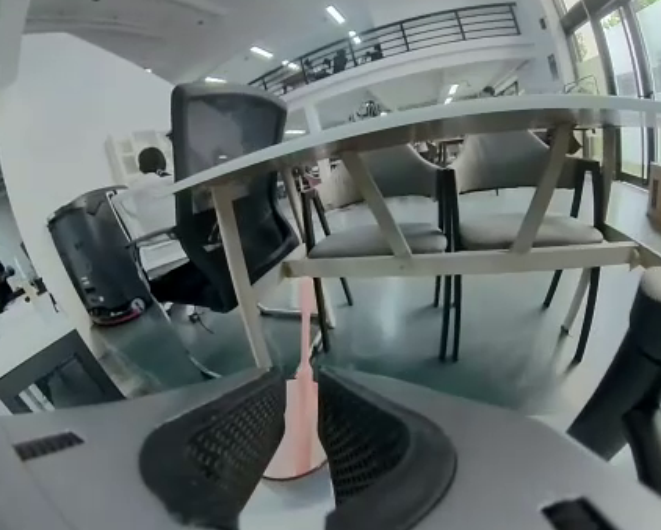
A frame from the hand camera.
Depth to the spot at (196, 325), please. No need to be exact. Answer in a sentence.

It's about 1.26 meters away.

Depth to the spot at (140, 220), please. No need to be exact. Answer in a sentence.

It's about 1.13 meters away.

Depth to the spot at (353, 239), please. No need to be exact. Answer in a sentence.

It's about 0.79 meters away.

